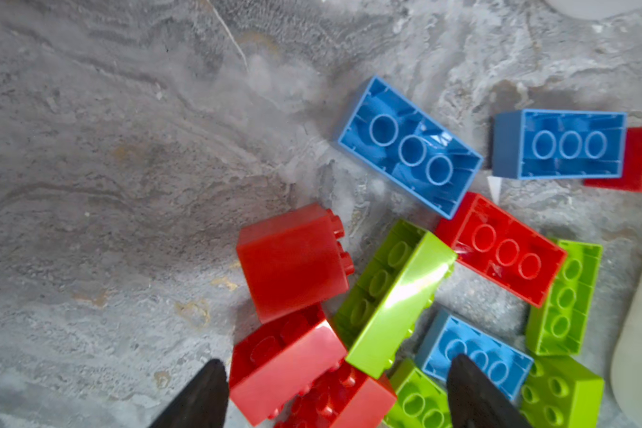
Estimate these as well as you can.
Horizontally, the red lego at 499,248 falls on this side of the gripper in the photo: right
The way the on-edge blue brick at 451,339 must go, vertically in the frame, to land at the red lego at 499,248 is up.
